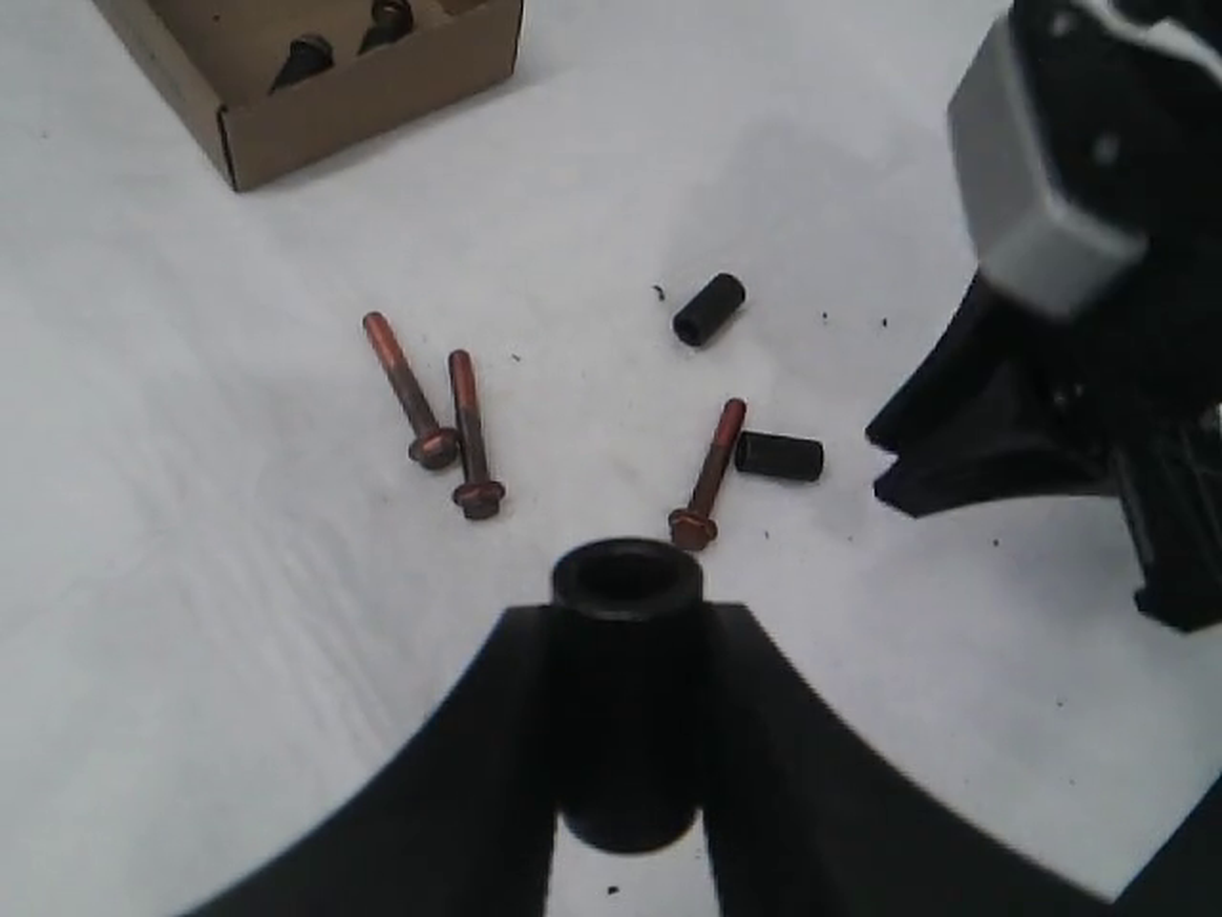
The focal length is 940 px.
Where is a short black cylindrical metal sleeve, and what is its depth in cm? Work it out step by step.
Position in the image: (627, 765)
Edge pixels: (628, 539), (628, 854)
Size in the image = 854 - 539 = 315 px
True size ≈ 3.7 cm
Distance = focal length * true size / size in the image = 940 * 3.7 / 315 = 11.0 cm
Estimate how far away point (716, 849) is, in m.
0.103
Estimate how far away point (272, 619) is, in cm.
33.0
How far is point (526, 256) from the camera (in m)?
0.424
